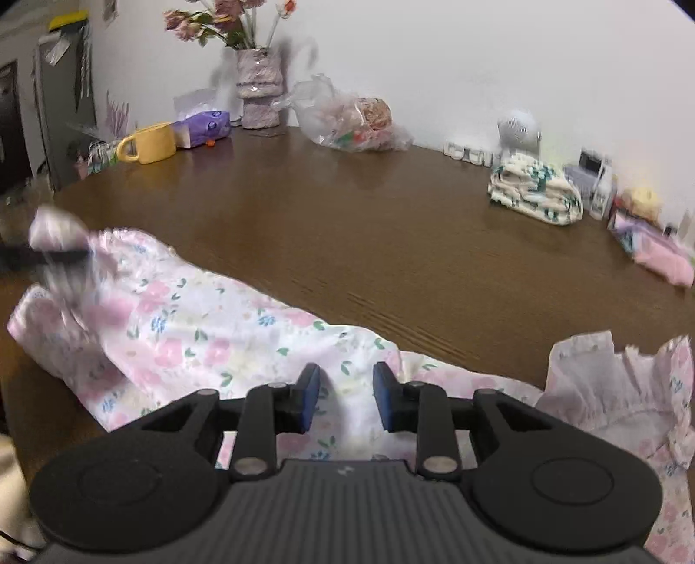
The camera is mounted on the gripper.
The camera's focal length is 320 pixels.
Locate the brown wooden table with one point. -> column 347, row 225
Where in the image do you see the folded green-patterned cloth, and how far from the camera (in m)? -> column 537, row 189, 0.381 m
Where in the image do you see a yellow mug, and how far from the camera (in m)? -> column 150, row 143, 0.569 m
Let me know the depth of the spot at pixel column 492, row 277. Tell me briefly. -> It's roughly 0.274 m from the lens.
Say the depth of the spot at pixel column 117, row 136. Tell me briefly. -> It's about 1.657 m away.
Find the distance between the textured vase at column 259, row 88 and the camera. Tell me briefly. -> The textured vase at column 259, row 88 sits about 0.730 m away.
